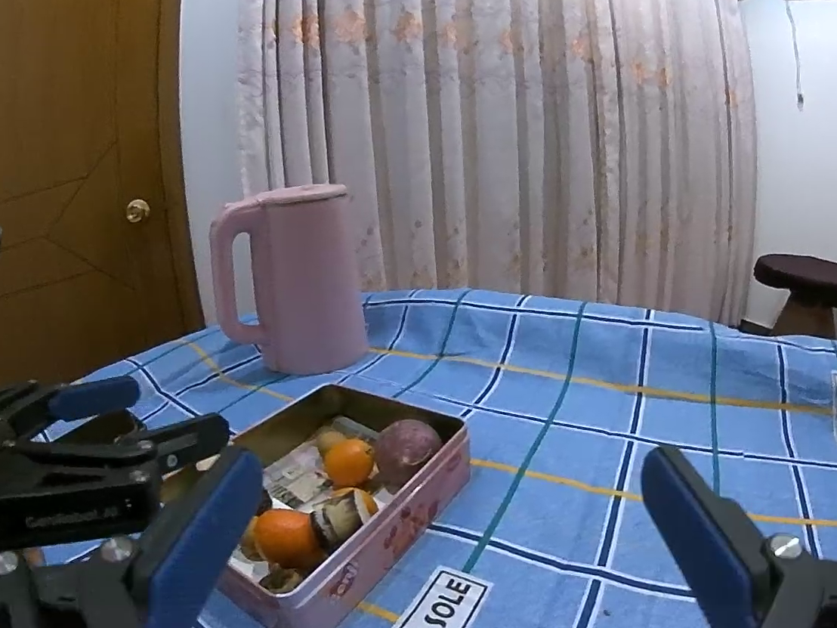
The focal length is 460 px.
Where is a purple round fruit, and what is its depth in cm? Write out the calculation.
Pixel: (406, 443)
Edge pixels: (378, 472), (426, 424)
Apparent size = √((426 - 378)² + (472 - 424)²) = 68 px
Real size ≈ 5.0 cm
Distance from the camera = focal length · real size / apparent size = 460 · 5.0 / 68 = 33.8 cm
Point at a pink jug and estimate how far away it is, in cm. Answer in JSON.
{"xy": [309, 328], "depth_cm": 52.8}
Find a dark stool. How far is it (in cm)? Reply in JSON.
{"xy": [821, 287], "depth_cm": 150.5}
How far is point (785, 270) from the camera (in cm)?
164.5
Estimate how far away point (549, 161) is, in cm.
145.9
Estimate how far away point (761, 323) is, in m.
2.248
